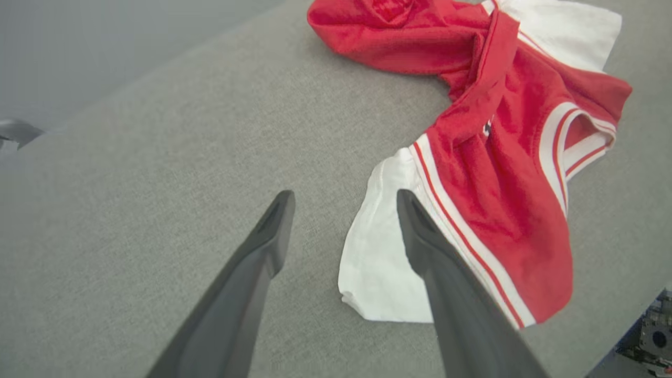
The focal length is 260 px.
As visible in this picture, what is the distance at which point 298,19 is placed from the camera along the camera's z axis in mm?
304

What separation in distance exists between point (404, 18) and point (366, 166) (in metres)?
0.150

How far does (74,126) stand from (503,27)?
447 mm

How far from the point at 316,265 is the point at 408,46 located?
0.214 metres

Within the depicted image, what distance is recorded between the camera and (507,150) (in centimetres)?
21.0

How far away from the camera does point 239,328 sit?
0.060m

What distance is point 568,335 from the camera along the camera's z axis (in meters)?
0.199

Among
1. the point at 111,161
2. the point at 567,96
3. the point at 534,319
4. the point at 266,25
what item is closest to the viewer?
the point at 534,319

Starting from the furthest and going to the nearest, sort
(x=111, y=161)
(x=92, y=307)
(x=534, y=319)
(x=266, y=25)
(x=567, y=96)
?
(x=266, y=25), (x=111, y=161), (x=567, y=96), (x=92, y=307), (x=534, y=319)

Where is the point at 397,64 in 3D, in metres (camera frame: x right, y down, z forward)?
(0.062, -0.115, 0.250)

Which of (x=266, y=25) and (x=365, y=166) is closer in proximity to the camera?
(x=365, y=166)

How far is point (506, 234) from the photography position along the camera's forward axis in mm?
196

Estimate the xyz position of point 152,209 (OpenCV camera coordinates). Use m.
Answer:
(-0.164, 0.026, 0.225)

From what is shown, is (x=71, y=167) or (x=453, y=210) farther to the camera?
(x=71, y=167)

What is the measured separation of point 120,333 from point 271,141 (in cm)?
20.1

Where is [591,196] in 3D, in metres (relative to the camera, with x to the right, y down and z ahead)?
(0.235, 0.015, 0.225)

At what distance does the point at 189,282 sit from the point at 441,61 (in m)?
0.297

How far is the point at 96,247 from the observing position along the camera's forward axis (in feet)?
0.713

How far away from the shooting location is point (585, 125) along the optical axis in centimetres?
22.9

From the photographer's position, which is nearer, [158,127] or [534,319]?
[534,319]

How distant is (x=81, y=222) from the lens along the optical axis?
0.226 meters

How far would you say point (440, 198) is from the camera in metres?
0.214

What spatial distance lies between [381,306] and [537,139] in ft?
0.639
